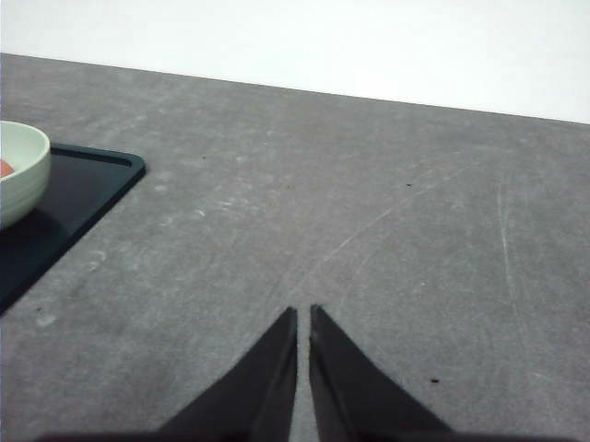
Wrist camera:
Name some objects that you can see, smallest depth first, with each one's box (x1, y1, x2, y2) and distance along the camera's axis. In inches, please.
- light green bowl: [0, 121, 50, 230], 13.3 in
- orange food item: [0, 159, 14, 178], 13.4 in
- black tray: [0, 144, 146, 314], 15.4 in

